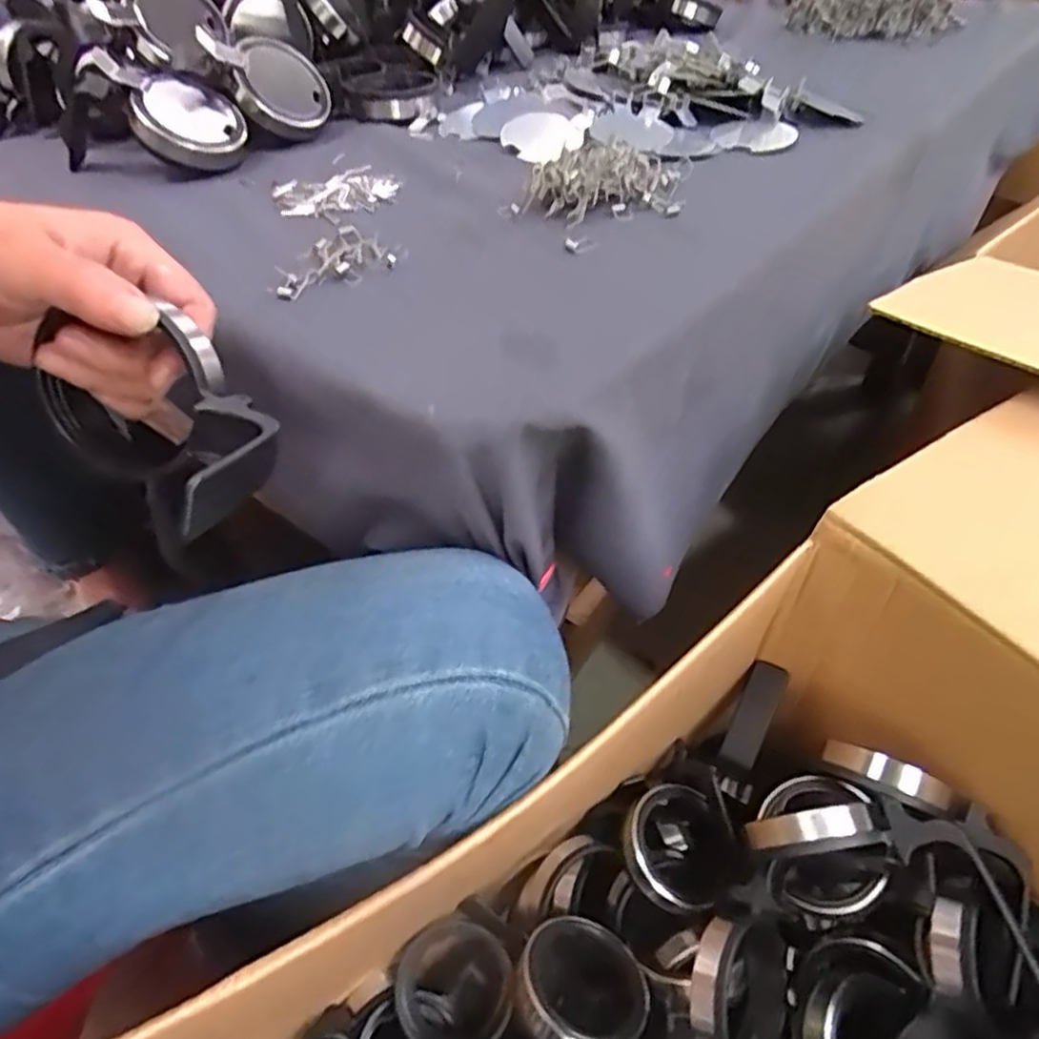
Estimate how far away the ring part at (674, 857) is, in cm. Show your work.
Endpoints: (683, 784), (684, 916)
Actual size ≈ 8.0 cm
Apparent size = √((684 − 683)² + (916 − 784)²) = 132 px
Focal length ≈ 690 px
Depth = focal length × actual size ÷ apparent size = 690 × 8.0 ÷ 132 = 41.8 cm
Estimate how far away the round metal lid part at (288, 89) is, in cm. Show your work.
Endpoints: (283, 42), (284, 139)
Actual size ≈ 7.2 cm
Apparent size = √((284 − 283)² + (139 − 42)²) = 97 px
Depth = focal length × actual size ÷ apparent size = 690 × 7.2 ÷ 97 = 51.2 cm
